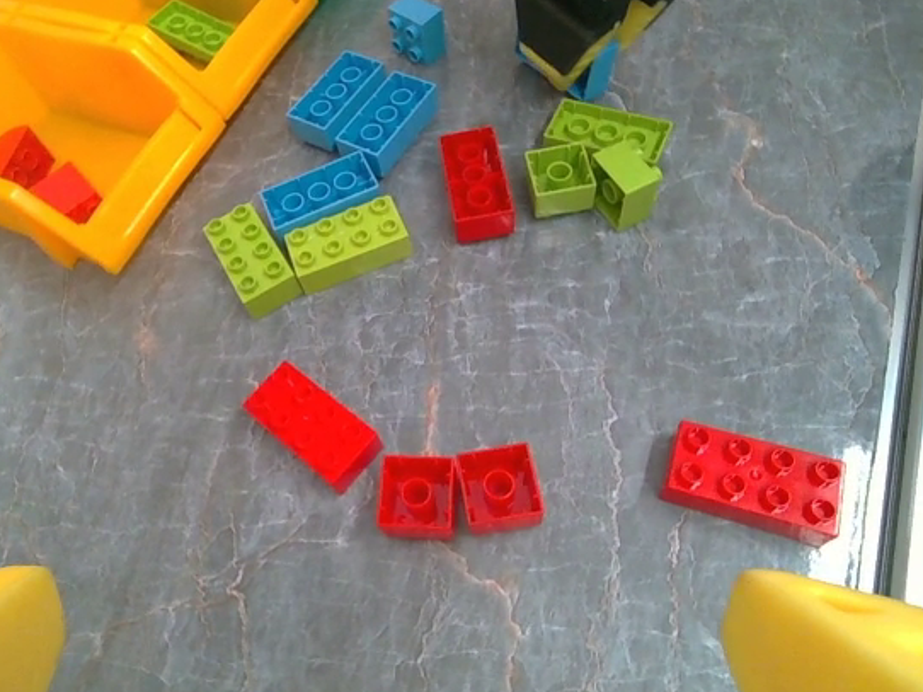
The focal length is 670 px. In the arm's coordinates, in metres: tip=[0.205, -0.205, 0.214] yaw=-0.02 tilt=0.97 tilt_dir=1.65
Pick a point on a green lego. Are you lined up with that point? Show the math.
Green lego: pixel (256, 265)
Spot straight below the gripper: (470, 684)
Offset right in the image ≈ -0.102 m
Offset up in the image ≈ 0.207 m
Image right, in the arm's axes = (cos(yaw), sin(yaw)) = (cos(-0.02), sin(-0.02)) = (1.000, -0.020)
Image up, in the arm's axes = (-sin(yaw), cos(yaw)) = (0.020, 1.000)
Move = offset right × image right + offset up × image up = -0.102 × (1.000, -0.020) + 0.207 × (0.020, 1.000) = (-0.098, 0.209) m
Goal = tip + move = (0.205, -0.205) + (-0.098, 0.209) = (0.107, 0.004) m
Distance to move = √((-0.098)² + 0.209²) = 0.231 m
Lined up (within 0.02 m)? 0.231 ≥ 0.02, so no
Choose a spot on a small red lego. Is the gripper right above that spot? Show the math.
Small red lego: pixel (482, 208)
Spot straight below the gripper: (470, 684)
Offset right in the image ≈ 0.022 m
Offset up in the image ≈ 0.225 m
Image right, in the arm's axes = (cos(yaw), sin(yaw)) = (cos(-0.02), sin(-0.02)) = (1.000, -0.020)
Image up, in the arm's axes = (-sin(yaw), cos(yaw)) = (0.020, 1.000)
Move = offset right × image right + offset up × image up = 0.022 × (1.000, -0.020) + 0.225 × (0.020, 1.000) = (0.026, 0.225) m
Goal = tip + move = (0.205, -0.205) + (0.026, 0.225) = (0.231, 0.020) m
Distance to move = √(0.026² + 0.225²) = 0.226 m
Lined up (within 0.02 m)? 0.226 ≥ 0.02, so no
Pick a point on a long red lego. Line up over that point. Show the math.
Long red lego: pixel (739, 478)
Spot straight below the gripper: (470, 684)
Offset right in the image ≈ 0.115 m
Offset up in the image ≈ 0.072 m
Image right, in the arm's axes = (cos(yaw), sin(yaw)) = (cos(-0.02), sin(-0.02)) = (1.000, -0.020)
Image up, in the arm's axes = (-sin(yaw), cos(yaw)) = (0.020, 1.000)
Move = offset right × image right + offset up × image up = 0.115 × (1.000, -0.020) + 0.072 × (0.020, 1.000) = (0.116, 0.070) m
Goal = tip + move = (0.205, -0.205) + (0.116, 0.070) = (0.321, -0.135) m
Distance to move = √(0.116² + 0.070²) = 0.135 m
Lined up to begin with (within 0.02 m)? 0.135 ≥ 0.02, so no
